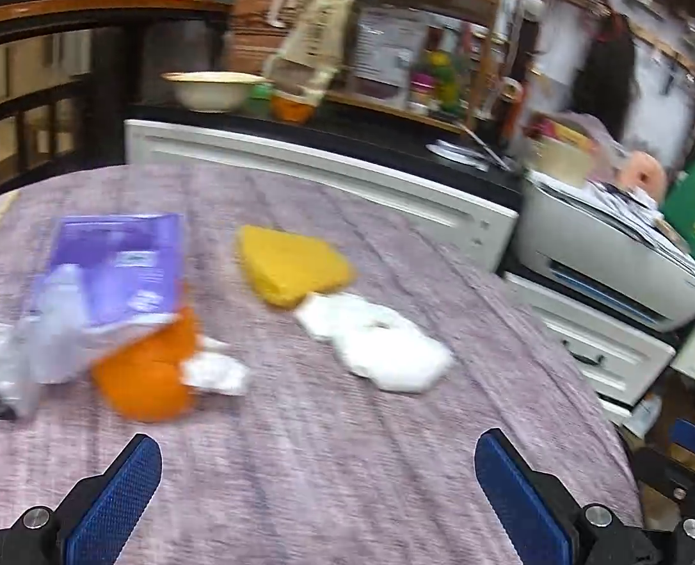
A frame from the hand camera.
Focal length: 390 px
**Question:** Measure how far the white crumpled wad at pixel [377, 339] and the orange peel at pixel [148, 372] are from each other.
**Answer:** A string stretched from the white crumpled wad at pixel [377, 339] to the orange peel at pixel [148, 372] would measure 14.3 cm.

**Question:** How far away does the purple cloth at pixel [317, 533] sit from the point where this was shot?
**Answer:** Along the camera's viewing axis, the purple cloth at pixel [317, 533] is 15.8 cm out.

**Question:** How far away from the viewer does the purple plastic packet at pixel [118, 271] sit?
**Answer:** The distance between the lens and the purple plastic packet at pixel [118, 271] is 18.6 cm.

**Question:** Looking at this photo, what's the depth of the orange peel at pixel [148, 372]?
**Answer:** The distance between the lens and the orange peel at pixel [148, 372] is 17.1 cm.

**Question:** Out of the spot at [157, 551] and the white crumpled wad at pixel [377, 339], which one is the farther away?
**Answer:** Of the two, the spot at [157, 551] and the white crumpled wad at pixel [377, 339], the farther is the white crumpled wad at pixel [377, 339].

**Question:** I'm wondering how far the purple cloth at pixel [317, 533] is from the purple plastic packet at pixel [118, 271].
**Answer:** Measured in 3D, the distance from the purple plastic packet at pixel [118, 271] to the purple cloth at pixel [317, 533] is 17.0 cm.

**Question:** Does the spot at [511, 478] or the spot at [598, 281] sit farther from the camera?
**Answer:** Given the spot at [511, 478] and the spot at [598, 281], the farther one from the lens is the spot at [598, 281].

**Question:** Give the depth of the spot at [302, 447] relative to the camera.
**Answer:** In camera coordinates, the spot at [302, 447] has a depth of 19.8 cm.

